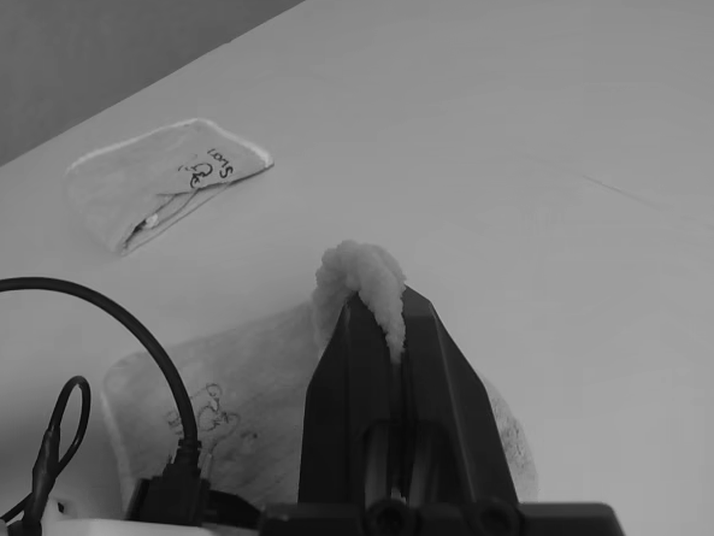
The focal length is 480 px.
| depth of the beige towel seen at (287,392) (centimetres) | 32.1 |
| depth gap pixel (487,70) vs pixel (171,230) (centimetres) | 7.9 |
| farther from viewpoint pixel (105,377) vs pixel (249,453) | pixel (105,377) |
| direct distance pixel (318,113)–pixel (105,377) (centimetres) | 34.8 |
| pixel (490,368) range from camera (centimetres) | 30.7 |
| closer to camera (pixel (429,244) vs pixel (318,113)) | pixel (429,244) |
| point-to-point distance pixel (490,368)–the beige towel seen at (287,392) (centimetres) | 13.6 |
